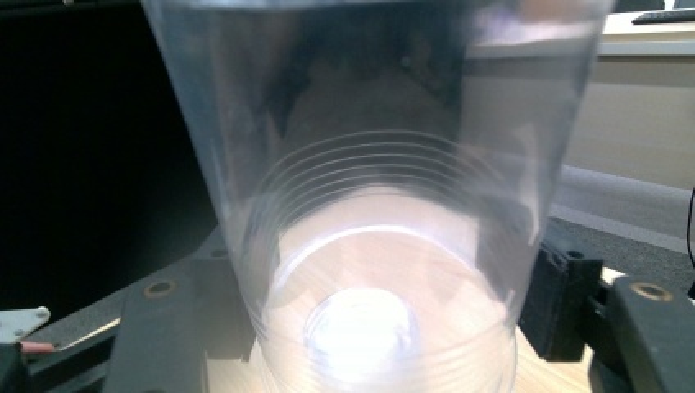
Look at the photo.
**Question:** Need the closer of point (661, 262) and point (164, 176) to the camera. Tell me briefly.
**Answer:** point (164, 176)

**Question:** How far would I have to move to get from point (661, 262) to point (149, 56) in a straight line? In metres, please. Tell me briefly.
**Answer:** Just about 1.884 m.

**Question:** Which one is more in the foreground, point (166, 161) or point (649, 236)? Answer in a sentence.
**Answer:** The nearer one is point (166, 161).

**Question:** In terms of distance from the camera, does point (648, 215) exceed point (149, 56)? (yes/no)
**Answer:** yes

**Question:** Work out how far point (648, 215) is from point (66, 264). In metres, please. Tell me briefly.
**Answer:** Approximately 1.966 m.

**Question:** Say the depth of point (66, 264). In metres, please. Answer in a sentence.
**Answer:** Its depth is about 0.815 m.

